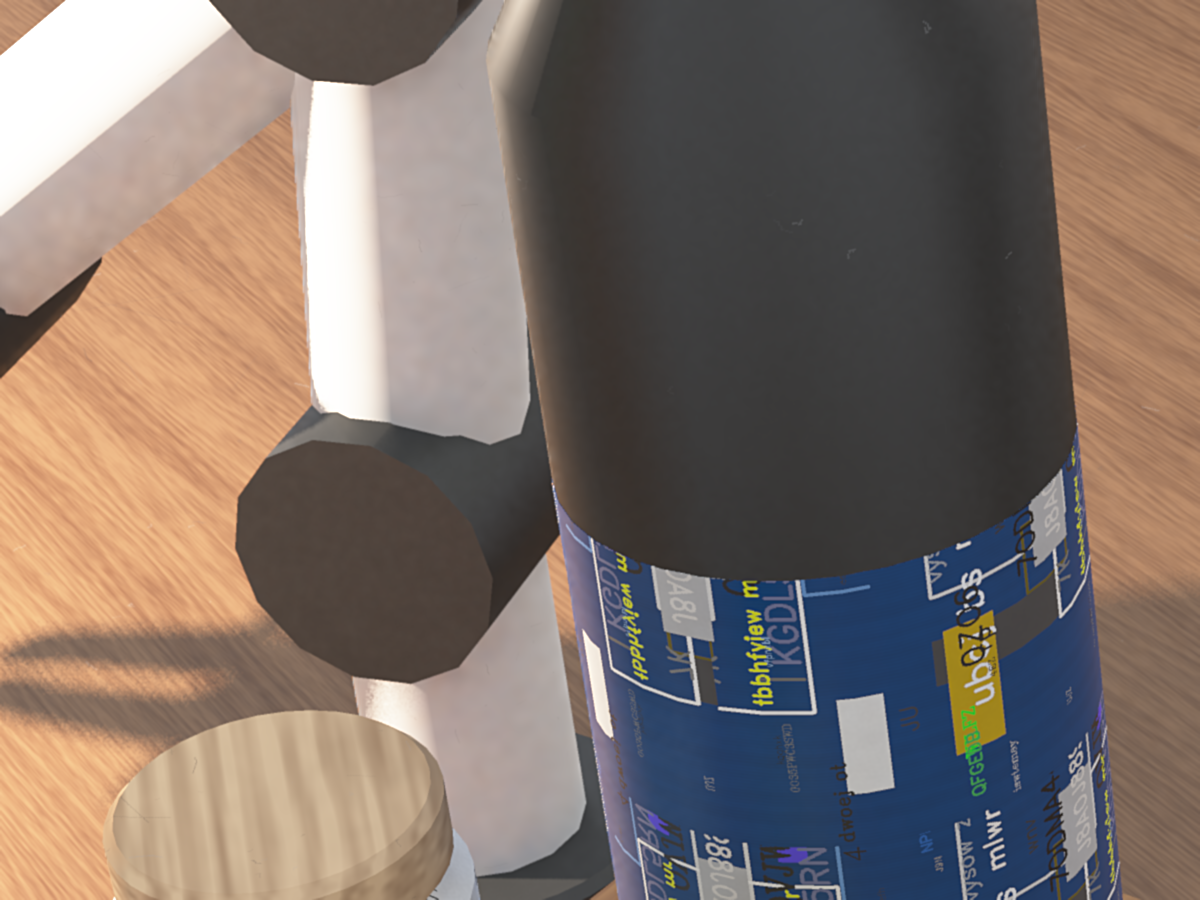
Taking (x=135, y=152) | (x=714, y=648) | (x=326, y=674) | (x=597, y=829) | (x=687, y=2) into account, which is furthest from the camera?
(x=326, y=674)

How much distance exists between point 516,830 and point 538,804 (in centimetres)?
1.3

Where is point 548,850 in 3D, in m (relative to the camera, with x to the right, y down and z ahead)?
(-0.019, 0.149, 1.791)

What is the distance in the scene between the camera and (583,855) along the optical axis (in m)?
1.789

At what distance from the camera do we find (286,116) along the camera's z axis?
2.465 metres

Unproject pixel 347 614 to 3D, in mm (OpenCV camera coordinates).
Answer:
(-90, 59, 1720)

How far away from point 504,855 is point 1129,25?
0.799m

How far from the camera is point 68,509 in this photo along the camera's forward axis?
2.140 metres

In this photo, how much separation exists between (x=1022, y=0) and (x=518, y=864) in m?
1.061

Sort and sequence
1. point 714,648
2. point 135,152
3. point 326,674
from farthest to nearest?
1. point 326,674
2. point 135,152
3. point 714,648

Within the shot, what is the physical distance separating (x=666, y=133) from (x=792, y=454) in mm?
58

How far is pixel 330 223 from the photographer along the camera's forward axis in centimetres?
165.7

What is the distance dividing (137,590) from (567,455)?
130.3 centimetres

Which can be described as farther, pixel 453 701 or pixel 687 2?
pixel 453 701

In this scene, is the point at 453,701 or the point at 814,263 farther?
the point at 453,701

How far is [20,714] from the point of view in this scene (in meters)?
1.995

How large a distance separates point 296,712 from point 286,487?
880mm

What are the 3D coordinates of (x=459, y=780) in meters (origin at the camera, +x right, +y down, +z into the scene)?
(-0.051, 0.121, 1.765)

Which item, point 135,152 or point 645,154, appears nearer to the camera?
point 645,154

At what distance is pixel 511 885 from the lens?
1778mm

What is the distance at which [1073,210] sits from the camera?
2.261 m

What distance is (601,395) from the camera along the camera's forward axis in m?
0.765

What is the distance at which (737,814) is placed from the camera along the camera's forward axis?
31.24 inches
